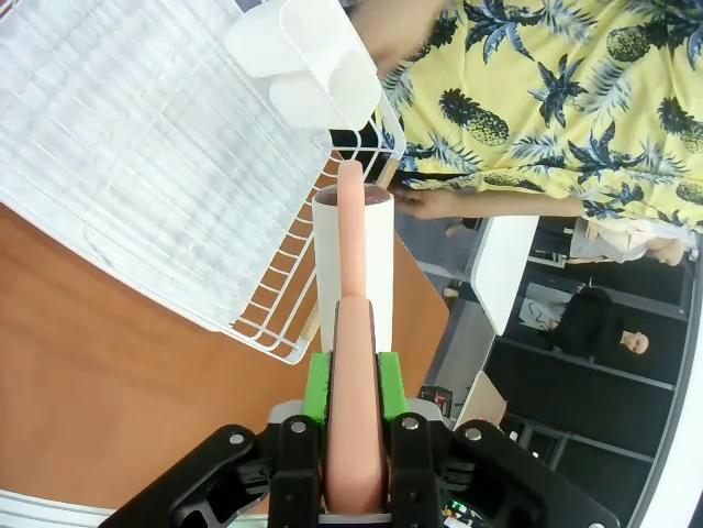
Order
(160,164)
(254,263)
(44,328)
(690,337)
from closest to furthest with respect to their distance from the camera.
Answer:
1. (44,328)
2. (160,164)
3. (254,263)
4. (690,337)

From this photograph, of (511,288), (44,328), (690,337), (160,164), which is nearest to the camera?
(44,328)

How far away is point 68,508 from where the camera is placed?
33.6 centimetres

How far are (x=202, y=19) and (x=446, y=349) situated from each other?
3434 millimetres

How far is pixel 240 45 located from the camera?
1.156 ft

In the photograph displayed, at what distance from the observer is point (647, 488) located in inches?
107.87

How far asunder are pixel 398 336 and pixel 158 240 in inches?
24.09

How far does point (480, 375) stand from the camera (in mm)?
1960

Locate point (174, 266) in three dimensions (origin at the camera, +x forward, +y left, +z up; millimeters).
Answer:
(412, 195, 4)

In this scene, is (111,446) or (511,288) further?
(511,288)

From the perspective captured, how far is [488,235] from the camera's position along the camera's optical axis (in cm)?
117.7

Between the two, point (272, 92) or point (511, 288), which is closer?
point (272, 92)

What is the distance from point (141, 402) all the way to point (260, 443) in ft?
1.278

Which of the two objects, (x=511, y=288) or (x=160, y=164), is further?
(x=511, y=288)

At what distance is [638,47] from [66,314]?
750 millimetres

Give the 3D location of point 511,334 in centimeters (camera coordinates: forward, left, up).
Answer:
(467.0, -200.5, -80.8)

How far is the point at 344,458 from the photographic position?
9.8cm

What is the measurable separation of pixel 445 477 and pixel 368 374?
0.136ft

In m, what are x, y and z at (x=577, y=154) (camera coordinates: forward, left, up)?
(0.515, -0.340, 0.173)

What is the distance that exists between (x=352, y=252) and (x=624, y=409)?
4.718 metres

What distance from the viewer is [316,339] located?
64.3cm

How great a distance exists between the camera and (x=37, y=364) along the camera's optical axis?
11.67 inches

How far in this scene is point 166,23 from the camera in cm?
32.8
